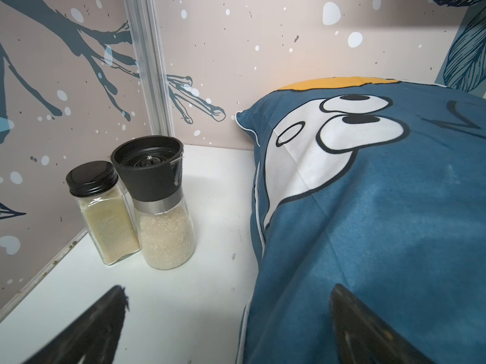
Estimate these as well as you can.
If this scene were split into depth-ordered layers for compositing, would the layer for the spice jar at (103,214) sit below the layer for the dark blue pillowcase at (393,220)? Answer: yes
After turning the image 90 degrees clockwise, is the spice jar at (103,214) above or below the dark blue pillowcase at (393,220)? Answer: above
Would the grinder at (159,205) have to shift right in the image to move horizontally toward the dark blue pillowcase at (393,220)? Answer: yes
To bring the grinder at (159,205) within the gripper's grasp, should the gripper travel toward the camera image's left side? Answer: yes
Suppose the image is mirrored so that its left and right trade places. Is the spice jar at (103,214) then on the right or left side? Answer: right
